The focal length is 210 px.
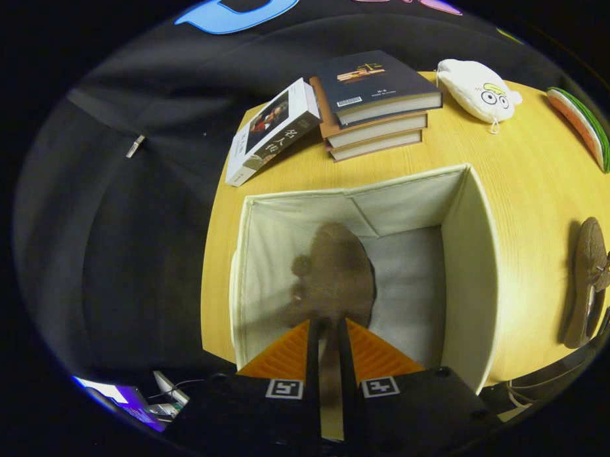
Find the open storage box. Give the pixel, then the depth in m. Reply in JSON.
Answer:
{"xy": [467, 277], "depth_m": 0.151}

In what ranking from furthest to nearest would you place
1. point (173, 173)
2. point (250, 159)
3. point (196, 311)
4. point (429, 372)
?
1. point (173, 173)
2. point (196, 311)
3. point (250, 159)
4. point (429, 372)

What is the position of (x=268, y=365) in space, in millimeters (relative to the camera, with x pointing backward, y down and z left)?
(-81, 73, 20)

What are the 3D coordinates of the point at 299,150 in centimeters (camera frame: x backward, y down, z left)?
(-45.0, -19.9, 1.5)

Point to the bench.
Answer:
(532,185)

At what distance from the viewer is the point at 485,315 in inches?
3.84

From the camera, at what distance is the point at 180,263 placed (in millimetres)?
751

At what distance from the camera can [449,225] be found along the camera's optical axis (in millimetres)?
209

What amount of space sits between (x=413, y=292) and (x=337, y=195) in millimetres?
193

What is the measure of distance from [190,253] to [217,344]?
1.604 ft

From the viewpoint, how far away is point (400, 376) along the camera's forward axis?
0.194 ft

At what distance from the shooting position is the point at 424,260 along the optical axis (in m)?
0.26

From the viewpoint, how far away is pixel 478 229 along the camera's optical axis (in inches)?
4.81

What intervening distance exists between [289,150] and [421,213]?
1.171 feet

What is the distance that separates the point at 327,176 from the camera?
395 millimetres

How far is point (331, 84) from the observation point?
296 millimetres

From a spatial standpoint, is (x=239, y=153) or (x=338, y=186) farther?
(x=239, y=153)

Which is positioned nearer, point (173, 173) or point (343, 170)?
point (343, 170)

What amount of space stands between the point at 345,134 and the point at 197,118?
0.70 meters
